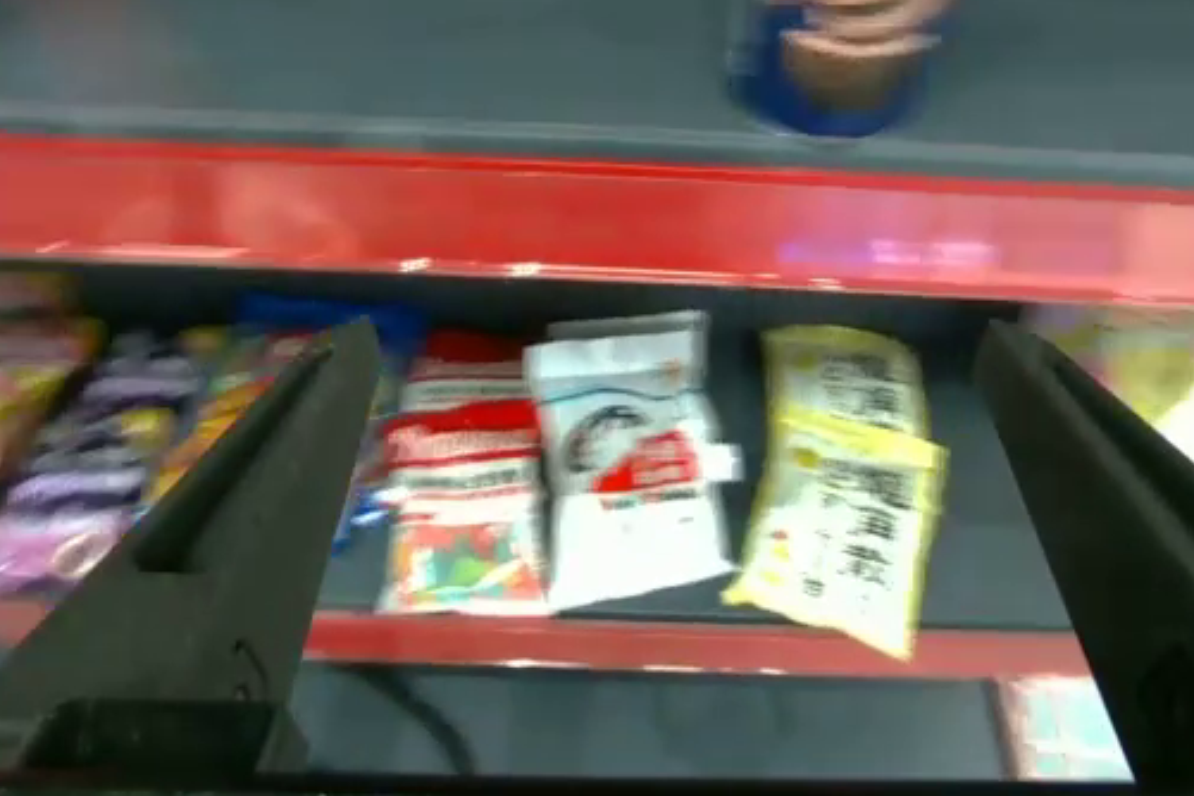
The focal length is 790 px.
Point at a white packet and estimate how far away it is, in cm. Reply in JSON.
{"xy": [642, 542], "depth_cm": 60.4}
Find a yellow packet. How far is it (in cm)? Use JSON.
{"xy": [847, 501], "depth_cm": 62.8}
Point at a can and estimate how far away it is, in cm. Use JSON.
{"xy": [842, 3], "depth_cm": 22.4}
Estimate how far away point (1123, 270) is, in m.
0.268
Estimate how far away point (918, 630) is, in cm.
59.7
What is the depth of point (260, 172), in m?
0.251
